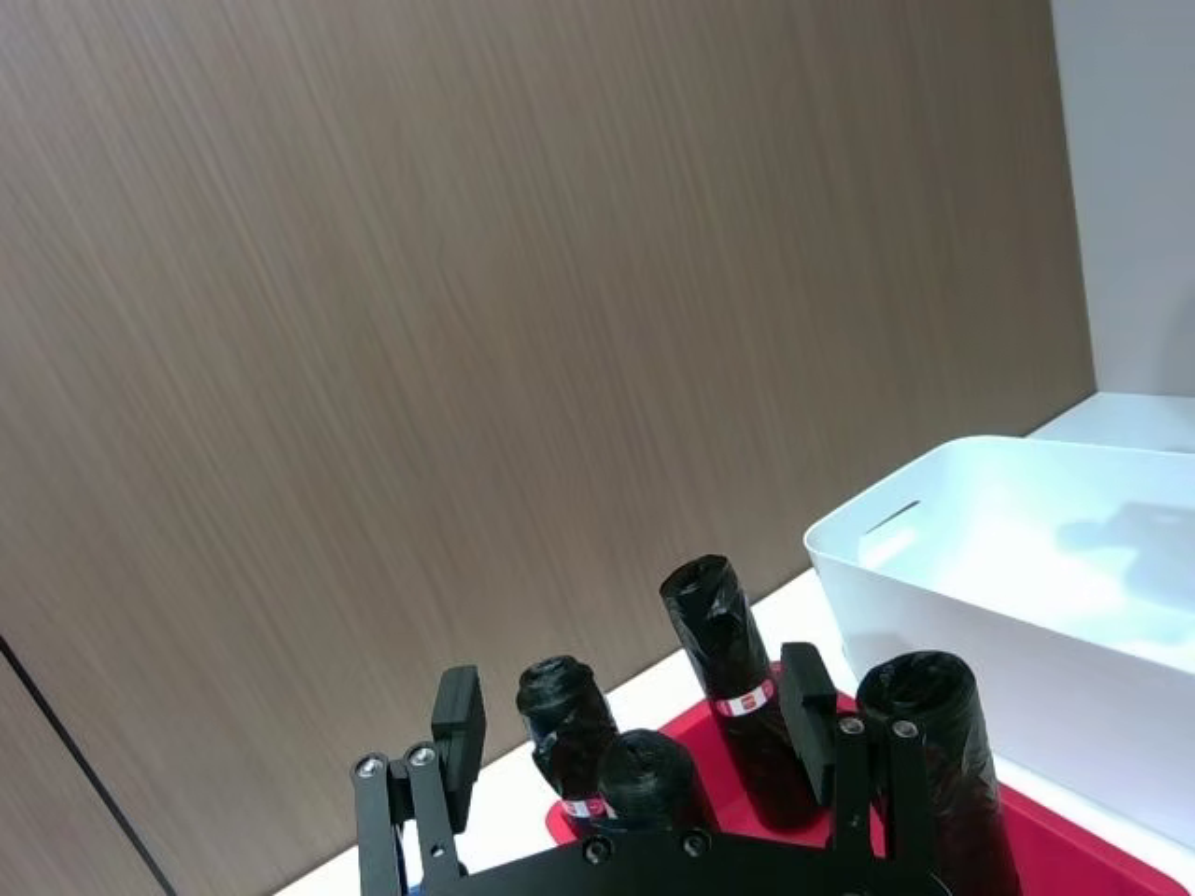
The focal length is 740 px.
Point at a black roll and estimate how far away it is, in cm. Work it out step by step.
Position in the image: (712, 616)
Edges: (689, 562), (798, 826)
Size in the image = √((798 - 689)² + (826 - 562)²) = 286 px
Actual size ≈ 16.2 cm
Distance from the camera = focal length × actual size / size in the image = 740 × 16.2 / 286 = 41.9 cm
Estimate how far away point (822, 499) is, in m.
0.69
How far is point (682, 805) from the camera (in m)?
0.27
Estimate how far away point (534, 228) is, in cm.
53.6
